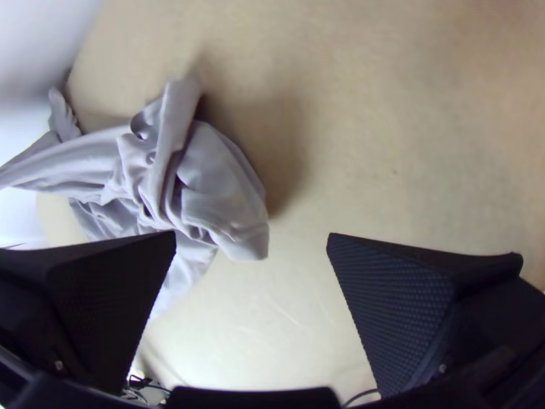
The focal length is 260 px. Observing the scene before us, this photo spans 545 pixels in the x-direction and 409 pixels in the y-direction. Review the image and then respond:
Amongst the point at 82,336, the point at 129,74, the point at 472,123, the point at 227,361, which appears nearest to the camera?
the point at 82,336

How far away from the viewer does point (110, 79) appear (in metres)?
0.28

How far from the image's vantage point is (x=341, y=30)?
16.0cm

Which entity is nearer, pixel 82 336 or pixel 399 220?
pixel 82 336

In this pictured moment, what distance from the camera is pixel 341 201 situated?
197 mm

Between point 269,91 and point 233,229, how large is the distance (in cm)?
11.5

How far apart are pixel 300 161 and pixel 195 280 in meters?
0.19

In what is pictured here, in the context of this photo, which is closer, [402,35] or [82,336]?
[82,336]

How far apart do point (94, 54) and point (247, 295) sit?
16.78 inches

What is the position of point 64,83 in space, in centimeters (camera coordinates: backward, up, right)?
(-38.3, 24.9, -45.0)

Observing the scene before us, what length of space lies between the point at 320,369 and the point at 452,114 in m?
0.28

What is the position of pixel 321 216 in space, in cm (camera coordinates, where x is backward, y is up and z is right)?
(-20.7, -1.0, 3.9)

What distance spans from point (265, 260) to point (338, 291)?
7.4 centimetres

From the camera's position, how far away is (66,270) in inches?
1.77

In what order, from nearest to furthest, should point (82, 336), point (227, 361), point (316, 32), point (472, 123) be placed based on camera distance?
point (82, 336)
point (472, 123)
point (316, 32)
point (227, 361)

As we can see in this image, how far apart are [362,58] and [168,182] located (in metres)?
0.18

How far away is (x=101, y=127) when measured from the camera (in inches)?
12.40

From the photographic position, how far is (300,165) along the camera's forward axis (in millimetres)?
204

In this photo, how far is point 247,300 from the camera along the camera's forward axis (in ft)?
0.87

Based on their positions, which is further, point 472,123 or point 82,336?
point 472,123

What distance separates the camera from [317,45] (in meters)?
0.17

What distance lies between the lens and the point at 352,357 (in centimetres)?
22.7

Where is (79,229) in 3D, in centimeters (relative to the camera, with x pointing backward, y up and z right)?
(-43.2, -6.6, -39.8)
